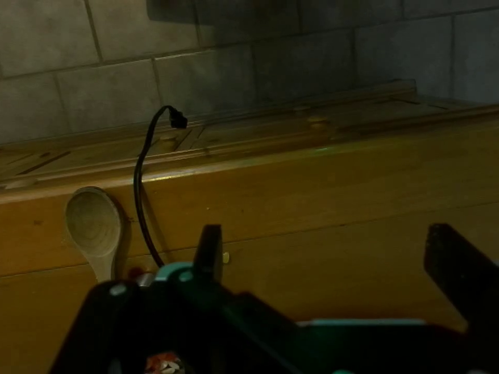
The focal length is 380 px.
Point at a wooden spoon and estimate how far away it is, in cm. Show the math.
Pixel: (93, 224)
Opposite edges: (71, 239), (122, 228)
Size in the image = sqrt((122 - 71)**2 + (239 - 228)**2) = 52 px
Actual size ~ 5.1 cm
Distance from the camera = focal length * actual size / size in the image = 380 * 5.1 / 52 = 37.3 cm
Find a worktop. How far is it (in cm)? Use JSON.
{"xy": [335, 192], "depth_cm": 39.5}
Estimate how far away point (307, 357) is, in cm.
7.4
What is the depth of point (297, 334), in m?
0.08
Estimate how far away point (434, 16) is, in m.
0.72
